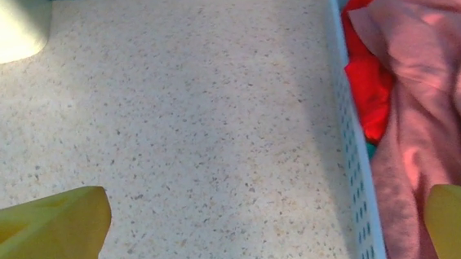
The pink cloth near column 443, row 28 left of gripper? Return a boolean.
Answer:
false
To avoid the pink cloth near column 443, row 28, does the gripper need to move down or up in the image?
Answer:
down
